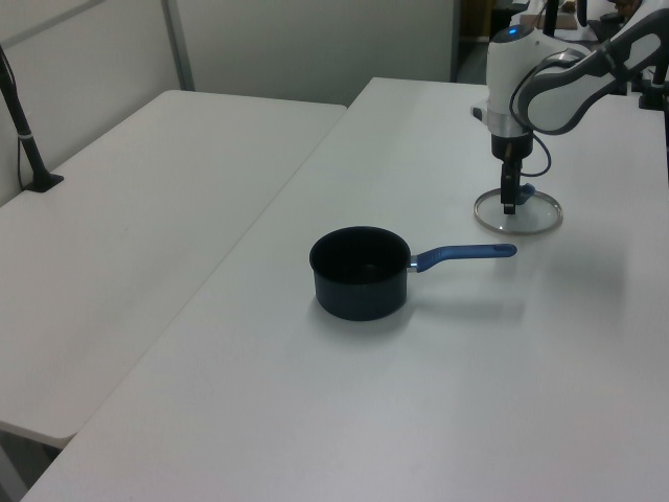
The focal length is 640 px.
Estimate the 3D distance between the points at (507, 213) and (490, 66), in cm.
29.9
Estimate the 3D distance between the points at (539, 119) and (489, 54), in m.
0.158
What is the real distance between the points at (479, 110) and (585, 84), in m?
0.261
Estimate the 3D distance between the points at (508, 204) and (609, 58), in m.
0.369
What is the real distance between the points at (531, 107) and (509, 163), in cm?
20.0
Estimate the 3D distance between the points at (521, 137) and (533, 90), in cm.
17.7
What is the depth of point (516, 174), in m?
1.206
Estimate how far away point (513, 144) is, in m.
1.157
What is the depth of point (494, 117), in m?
1.133
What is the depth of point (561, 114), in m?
0.979
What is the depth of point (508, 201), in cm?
119.9
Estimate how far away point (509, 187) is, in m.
1.183
